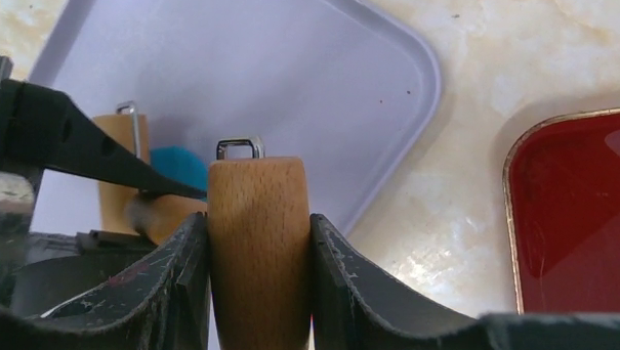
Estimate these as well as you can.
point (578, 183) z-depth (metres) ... 0.238
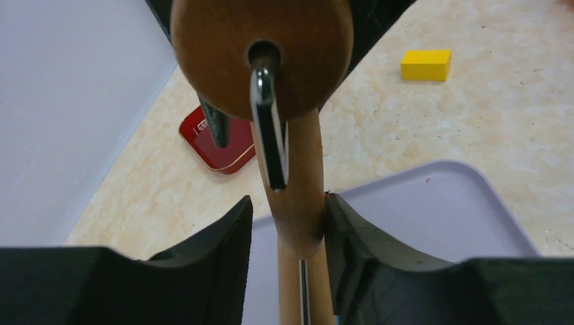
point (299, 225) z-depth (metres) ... 0.120
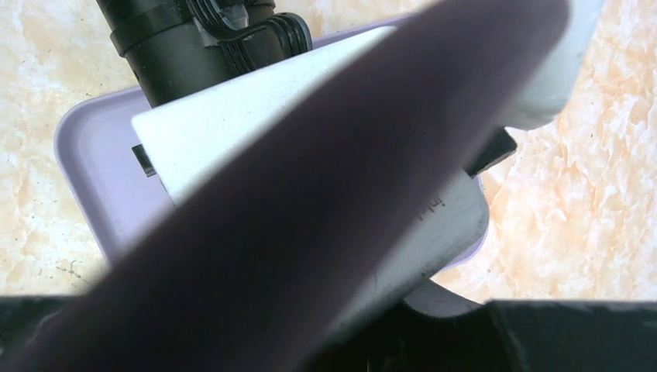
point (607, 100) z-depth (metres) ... 0.337
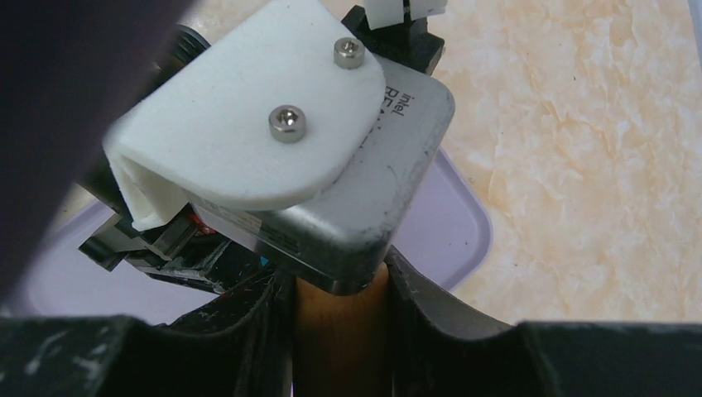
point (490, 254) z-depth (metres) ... 0.310
